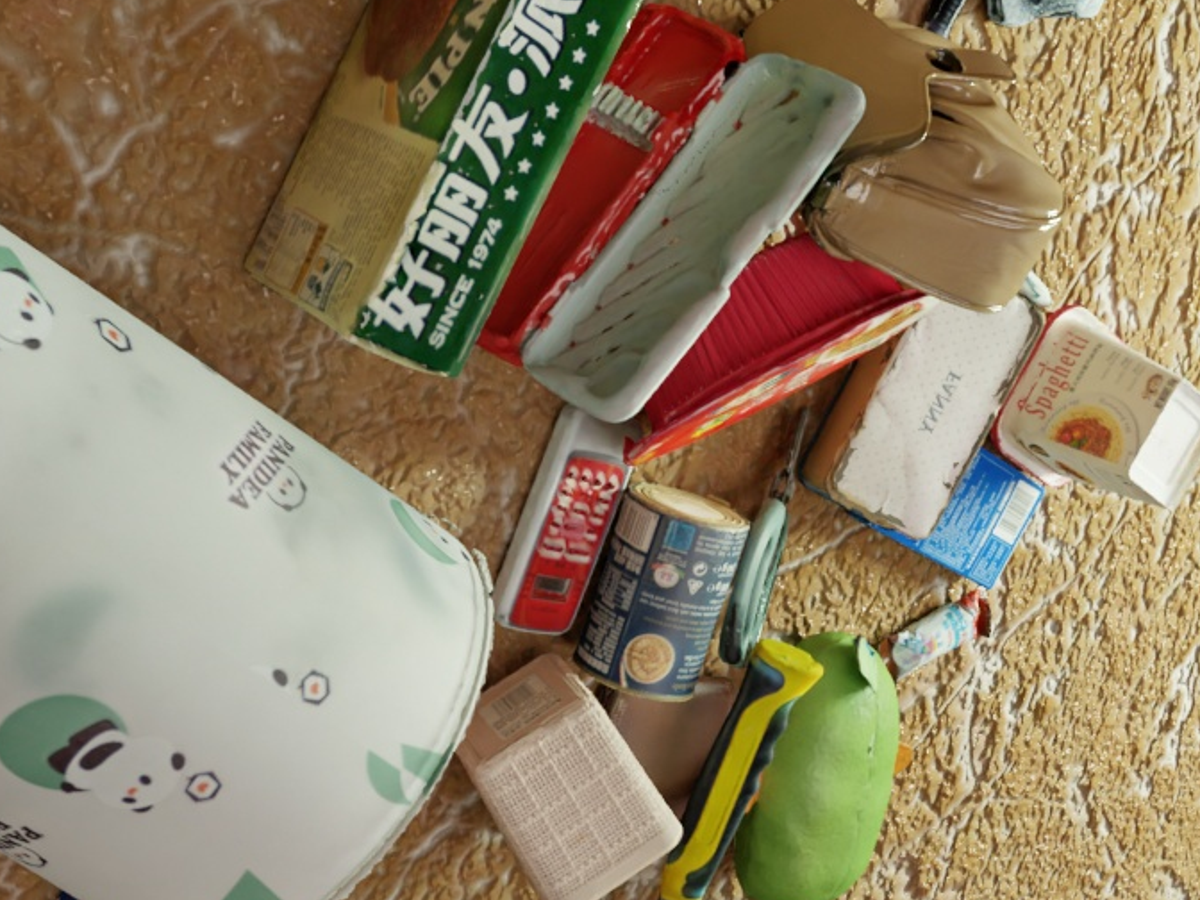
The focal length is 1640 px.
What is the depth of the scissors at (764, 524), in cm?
99.6
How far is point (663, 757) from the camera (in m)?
1.021
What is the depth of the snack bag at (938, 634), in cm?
118.0
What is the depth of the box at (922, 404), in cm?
103.1
